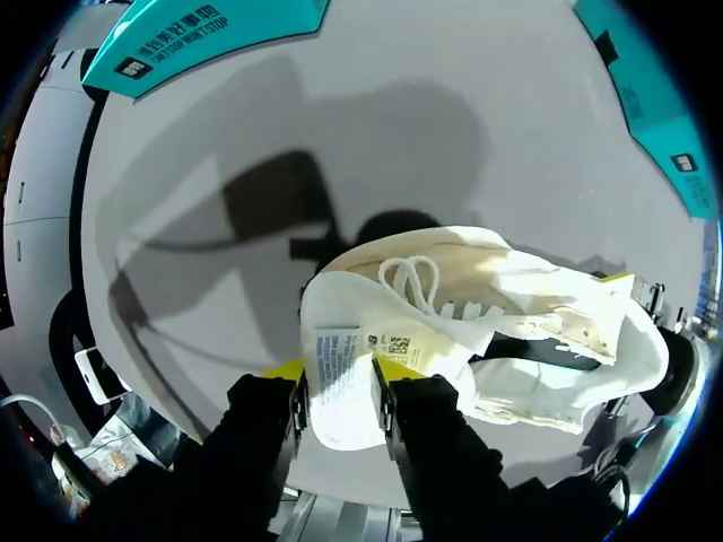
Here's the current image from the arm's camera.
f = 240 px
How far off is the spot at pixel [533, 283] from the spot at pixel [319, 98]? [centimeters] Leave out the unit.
23.4
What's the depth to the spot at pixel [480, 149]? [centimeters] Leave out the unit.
15.2
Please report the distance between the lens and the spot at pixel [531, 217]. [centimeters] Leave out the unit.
15.2
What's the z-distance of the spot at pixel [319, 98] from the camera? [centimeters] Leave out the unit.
16.7
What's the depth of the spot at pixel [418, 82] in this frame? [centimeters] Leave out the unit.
15.0
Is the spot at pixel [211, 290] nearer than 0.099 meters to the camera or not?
No.
